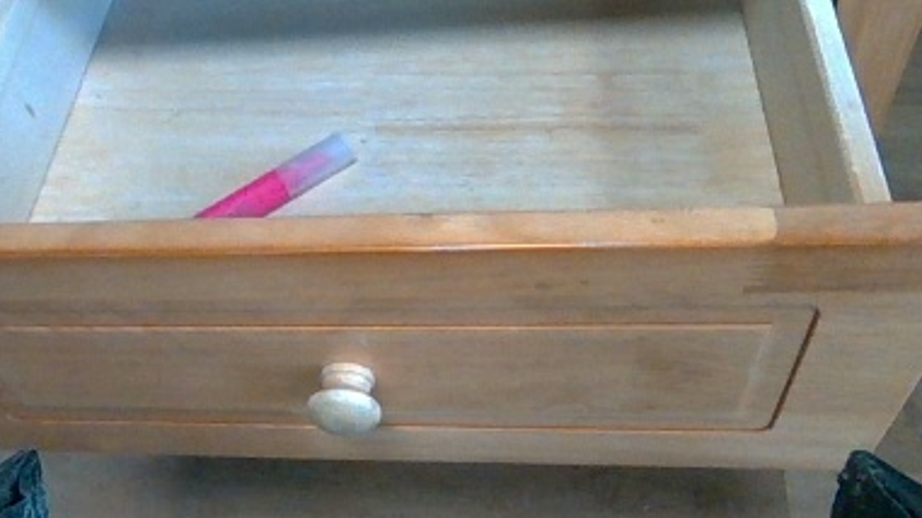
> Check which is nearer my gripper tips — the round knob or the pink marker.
The round knob.
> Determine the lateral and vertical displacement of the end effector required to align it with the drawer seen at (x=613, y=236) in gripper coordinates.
0.065 m right, 0.055 m down.
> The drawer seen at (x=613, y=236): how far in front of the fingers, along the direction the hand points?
0.153 m.
